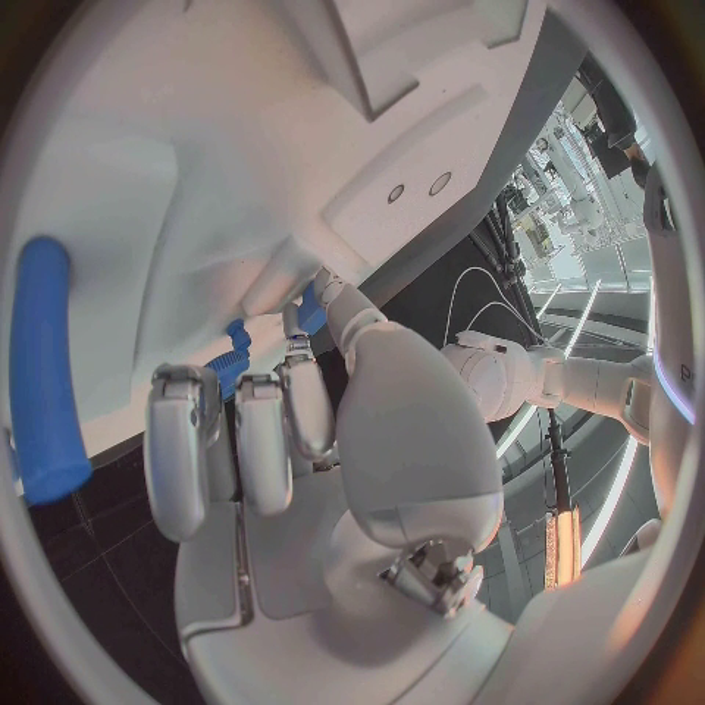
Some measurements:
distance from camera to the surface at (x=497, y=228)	53 centimeters.
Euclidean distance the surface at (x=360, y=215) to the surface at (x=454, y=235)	40 centimeters.
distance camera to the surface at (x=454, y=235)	39 centimeters.
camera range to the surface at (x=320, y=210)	10 centimeters.
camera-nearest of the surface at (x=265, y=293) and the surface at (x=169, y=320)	The surface at (x=169, y=320).
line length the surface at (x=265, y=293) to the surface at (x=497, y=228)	79 centimeters.
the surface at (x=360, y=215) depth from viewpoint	11 centimeters.
